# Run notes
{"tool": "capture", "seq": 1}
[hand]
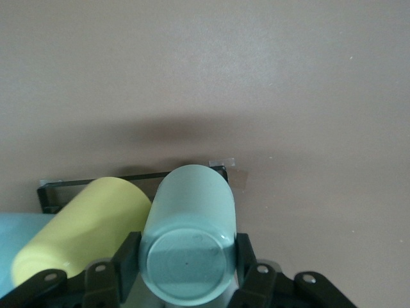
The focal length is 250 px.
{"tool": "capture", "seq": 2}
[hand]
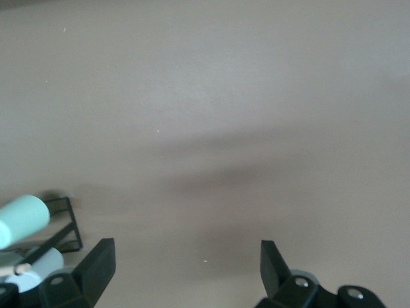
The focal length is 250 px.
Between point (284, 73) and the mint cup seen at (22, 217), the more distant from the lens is point (284, 73).
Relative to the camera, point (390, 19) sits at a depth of 496 mm.
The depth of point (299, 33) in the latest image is 500 mm.
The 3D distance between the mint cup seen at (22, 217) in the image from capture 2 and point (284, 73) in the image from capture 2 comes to 565 mm.
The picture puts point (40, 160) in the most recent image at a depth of 548 mm.
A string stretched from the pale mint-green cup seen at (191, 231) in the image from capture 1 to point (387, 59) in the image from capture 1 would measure 284 mm.
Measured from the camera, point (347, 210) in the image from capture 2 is 569 mm away.
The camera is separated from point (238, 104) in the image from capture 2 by 526 mm.
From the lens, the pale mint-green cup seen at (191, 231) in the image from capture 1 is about 136 mm away.
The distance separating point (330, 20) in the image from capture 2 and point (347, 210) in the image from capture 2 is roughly 413 mm.
